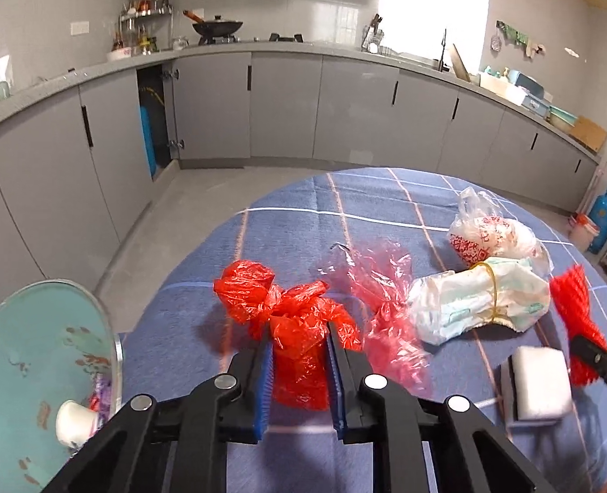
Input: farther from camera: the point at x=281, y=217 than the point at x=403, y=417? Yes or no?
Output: Yes.
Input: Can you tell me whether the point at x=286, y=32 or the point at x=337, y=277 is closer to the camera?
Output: The point at x=337, y=277.
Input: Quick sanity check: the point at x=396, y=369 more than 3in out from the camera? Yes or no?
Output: Yes.
